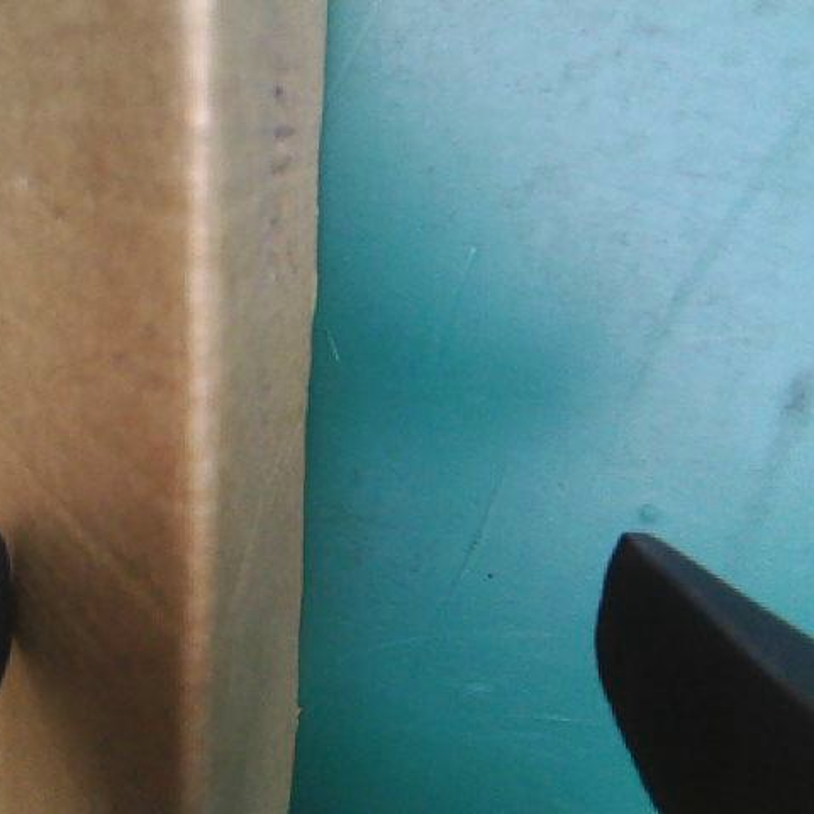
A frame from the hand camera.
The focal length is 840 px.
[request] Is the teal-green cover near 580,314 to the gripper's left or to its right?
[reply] Right!
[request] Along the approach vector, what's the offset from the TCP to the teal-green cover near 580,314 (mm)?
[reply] Roughly 63 millimeters.
